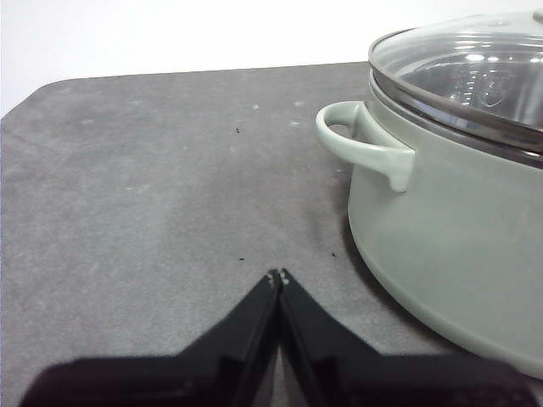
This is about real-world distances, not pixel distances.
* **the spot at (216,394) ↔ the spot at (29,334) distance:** 10.5 inches
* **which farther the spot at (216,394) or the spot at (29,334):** the spot at (29,334)
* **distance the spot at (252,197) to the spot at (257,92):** 11.8 inches
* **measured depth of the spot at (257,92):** 24.7 inches
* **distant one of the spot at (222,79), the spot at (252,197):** the spot at (222,79)
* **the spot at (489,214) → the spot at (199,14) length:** 25.9 inches
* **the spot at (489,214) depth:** 6.8 inches
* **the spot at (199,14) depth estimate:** 27.0 inches
